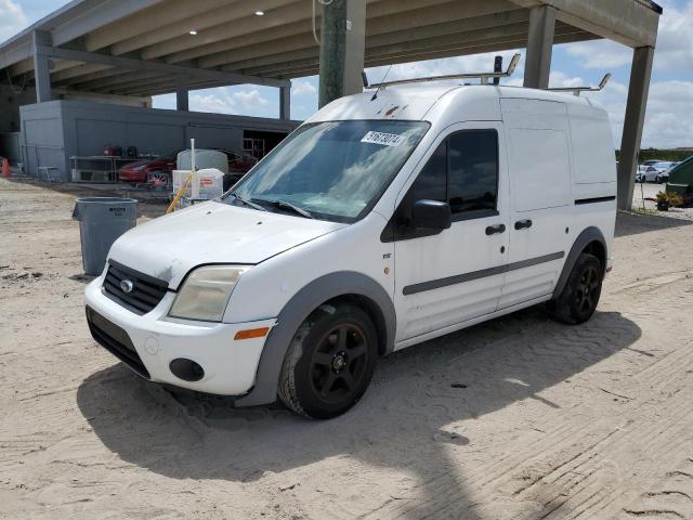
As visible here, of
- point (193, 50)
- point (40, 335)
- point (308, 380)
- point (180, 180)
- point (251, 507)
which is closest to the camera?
point (251, 507)

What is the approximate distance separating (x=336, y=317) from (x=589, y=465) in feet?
5.31

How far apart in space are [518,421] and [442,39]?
19005 mm

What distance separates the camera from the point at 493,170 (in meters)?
4.23

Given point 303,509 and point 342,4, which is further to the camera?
point 342,4

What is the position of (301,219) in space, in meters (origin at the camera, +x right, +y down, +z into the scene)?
(-0.28, -0.25, 3.50)

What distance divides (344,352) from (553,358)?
2.14 metres

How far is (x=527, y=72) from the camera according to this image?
13.7 metres

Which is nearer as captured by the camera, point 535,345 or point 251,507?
point 251,507

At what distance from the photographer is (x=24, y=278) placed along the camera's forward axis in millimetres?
6555

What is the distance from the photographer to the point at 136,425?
3342 mm

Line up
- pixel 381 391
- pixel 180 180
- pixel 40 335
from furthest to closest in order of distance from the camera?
pixel 180 180
pixel 40 335
pixel 381 391

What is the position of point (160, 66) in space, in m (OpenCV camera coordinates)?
(-8.83, -9.19, 26.58)

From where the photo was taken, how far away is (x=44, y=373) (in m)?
4.02

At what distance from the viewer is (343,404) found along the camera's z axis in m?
3.49

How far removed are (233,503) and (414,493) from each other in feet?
2.90

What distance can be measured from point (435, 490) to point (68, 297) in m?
4.61

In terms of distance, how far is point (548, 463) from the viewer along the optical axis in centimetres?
308

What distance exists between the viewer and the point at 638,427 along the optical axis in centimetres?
350

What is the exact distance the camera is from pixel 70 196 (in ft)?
53.5

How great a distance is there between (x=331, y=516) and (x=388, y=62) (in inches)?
990

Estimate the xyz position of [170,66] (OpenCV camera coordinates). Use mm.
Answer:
(-8481, -9316, 26938)

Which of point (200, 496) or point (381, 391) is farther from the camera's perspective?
point (381, 391)
